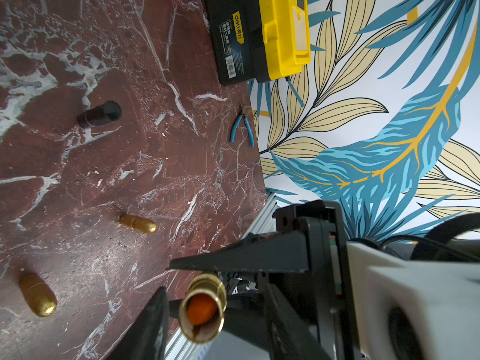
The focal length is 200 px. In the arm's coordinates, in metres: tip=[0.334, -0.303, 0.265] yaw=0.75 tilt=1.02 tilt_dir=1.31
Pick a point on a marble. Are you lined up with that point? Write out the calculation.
Marble: pixel (34, 183)
Spot straight below the gripper: (49, 225)
Gap right in the picture ≈ -0.014 m
Gap up in the picture ≈ 0.048 m
Picture right, in the arm's axes = (cos(yaw), sin(yaw)) = (cos(0.75), sin(0.75)) = (0.732, 0.682)
Picture up, in the arm's axes = (-sin(yaw), cos(yaw)) = (-0.682, 0.732)
Move = gap right × picture right + gap up × picture up = -0.014 × (0.732, 0.682) + 0.048 × (-0.682, 0.732) = (-0.043, 0.026) m
New position = tip + move = (0.334, -0.303) + (-0.043, 0.026) = (0.291, -0.277) m
Length of the move = √((-0.043)² + 0.026²) = 0.050 m
Lined up (within 0.02 m)? 0.050 ≥ 0.02, so no
